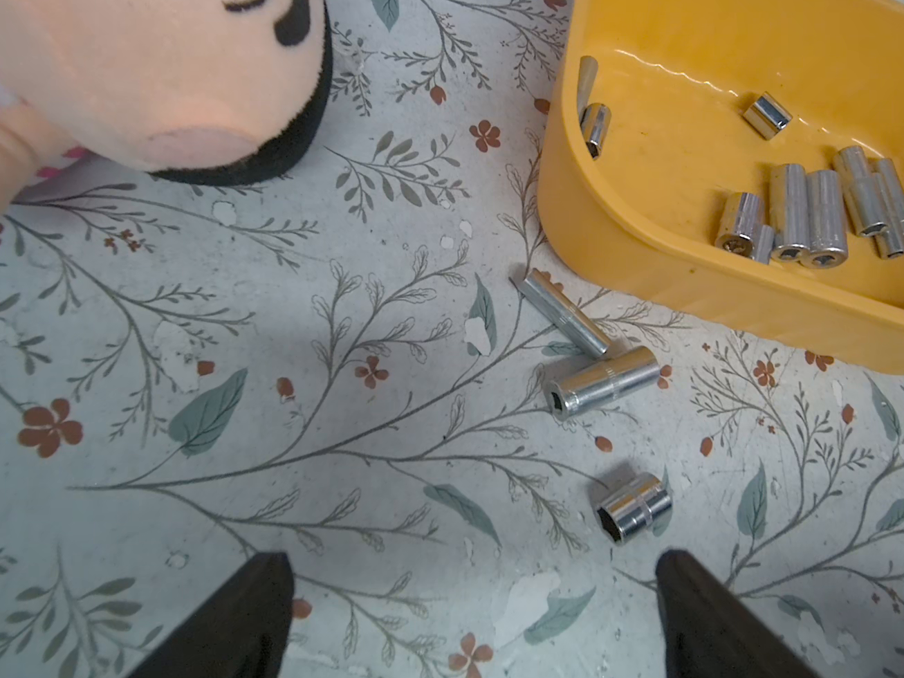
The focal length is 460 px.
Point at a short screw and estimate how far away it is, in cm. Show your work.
Pixel: (633, 512)
Edges: (603, 529), (665, 484)
Apparent size = √((665 - 603)² + (529 - 484)²) = 77 px
True size ≈ 2.9 cm
Depth = focal length · true size / apparent size = 460 · 2.9 / 77 = 17.3 cm
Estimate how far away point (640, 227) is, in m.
0.154
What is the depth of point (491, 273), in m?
0.208
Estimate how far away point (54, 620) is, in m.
0.142
